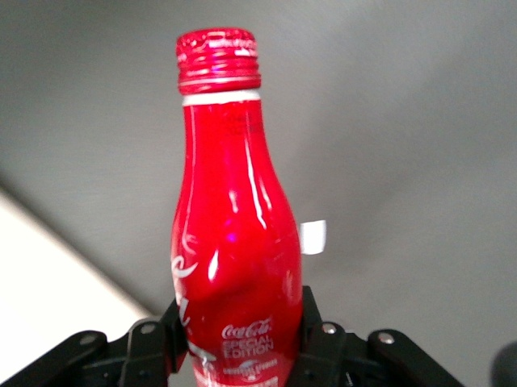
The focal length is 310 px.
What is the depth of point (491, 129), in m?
0.240
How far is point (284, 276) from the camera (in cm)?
11.3
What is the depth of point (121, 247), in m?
0.258
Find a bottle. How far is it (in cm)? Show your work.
Location: (236, 261)
Edges: (177, 207), (289, 207)
Apparent span = 289 - 177 = 112 px
Actual span ≈ 4.1 cm
Depth = focal length × actual span / apparent span = 310 × 4.1 / 112 = 11.3 cm
